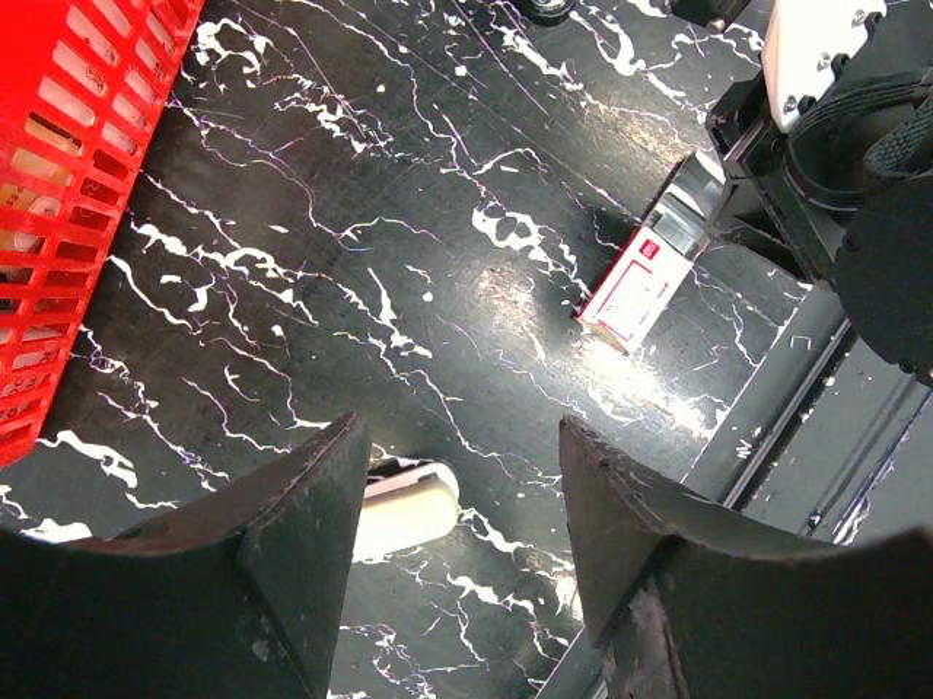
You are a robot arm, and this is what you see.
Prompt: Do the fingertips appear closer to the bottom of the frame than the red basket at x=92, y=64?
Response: yes

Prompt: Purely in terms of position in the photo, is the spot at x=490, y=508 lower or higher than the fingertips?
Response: lower

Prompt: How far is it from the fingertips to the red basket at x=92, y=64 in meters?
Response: 0.233

